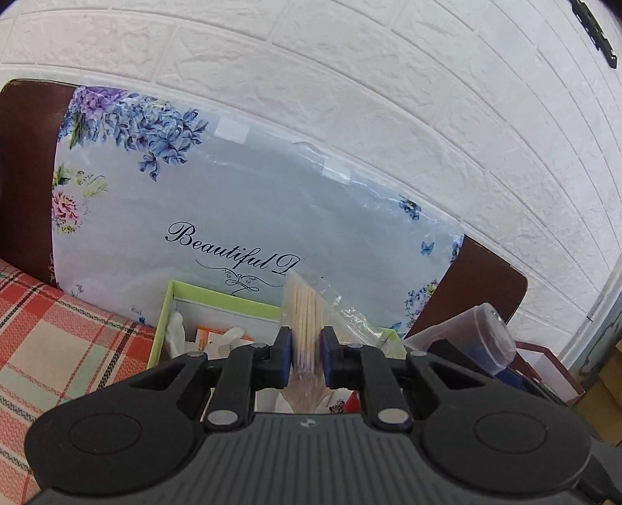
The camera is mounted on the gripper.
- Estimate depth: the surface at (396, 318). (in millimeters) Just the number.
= 362
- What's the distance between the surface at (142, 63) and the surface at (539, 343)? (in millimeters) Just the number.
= 909
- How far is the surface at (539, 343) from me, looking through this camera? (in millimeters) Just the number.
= 528
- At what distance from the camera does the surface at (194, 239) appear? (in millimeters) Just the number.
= 278
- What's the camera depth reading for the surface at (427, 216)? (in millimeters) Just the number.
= 305
